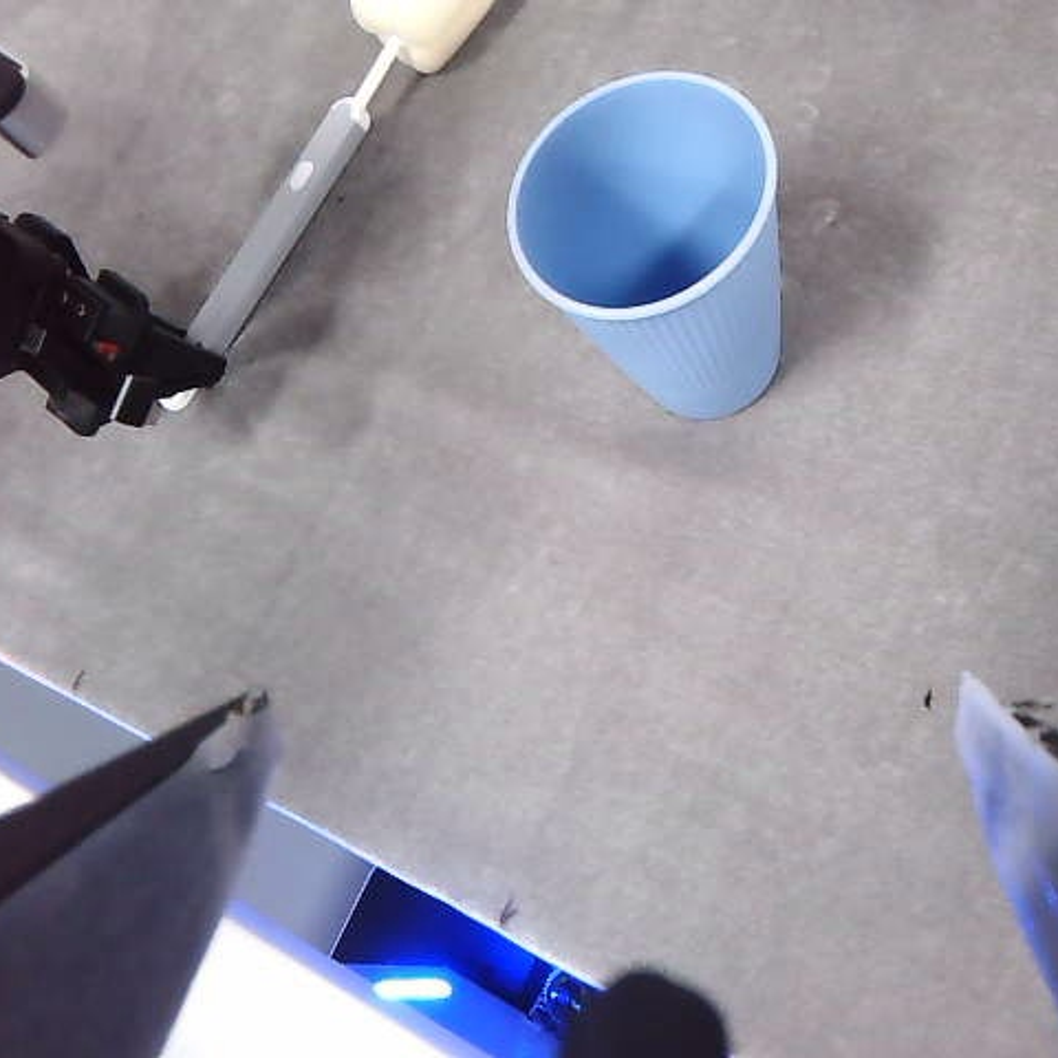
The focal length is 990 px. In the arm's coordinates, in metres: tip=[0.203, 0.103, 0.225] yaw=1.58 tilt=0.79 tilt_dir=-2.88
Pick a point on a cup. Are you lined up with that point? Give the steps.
Cup: at (655, 245)
Going straight down, the gripper lands at: (782, 846)
Offset right in the picture ≈ -0.032 m
Offset up in the picture ≈ 0.210 m
Picture right, in the arm's axes = (cos(yaw), sin(yaw)) = (cos(1.58), sin(1.58)) = (-0.009, 1.000)
Picture up, in the arm's axes = (-sin(yaw), cos(yaw)) = (-1.000, -0.009)
Move = offset right · picture right + offset up · picture up = -0.032 · (-0.009, 1.000) + 0.210 · (-1.000, -0.009) = (-0.210, -0.034) m
Target = tip + move = (0.203, 0.103) + (-0.210, -0.034) = (-0.007, 0.069) m
Length of the move = √((-0.210)² + (-0.034)²) = 0.213 m
Lined up (within 0.02 m)? 0.213 ≥ 0.02, so no
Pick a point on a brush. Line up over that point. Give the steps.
Brush: at (292, 210)
Going straight down, the gripper lands at: (782, 846)
Offset right in the picture ≈ -0.209 m
Offset up in the picture ≈ 0.280 m
Picture right, in the arm's axes = (cos(yaw), sin(yaw)) = (cos(1.58), sin(1.58)) = (-0.009, 1.000)
Picture up, in the arm's axes = (-sin(yaw), cos(yaw)) = (-1.000, -0.009)
Move = offset right · picture right + offset up · picture up = -0.209 · (-0.009, 1.000) + 0.280 · (-1.000, -0.009) = (-0.278, -0.212) m
Target = tip + move = (0.203, 0.103) + (-0.278, -0.212) = (-0.075, -0.109) m
Length of the move = √((-0.278)² + (-0.212)²) = 0.350 m
Already lined up (within 0.02 m)? 0.350 ≥ 0.02, so no
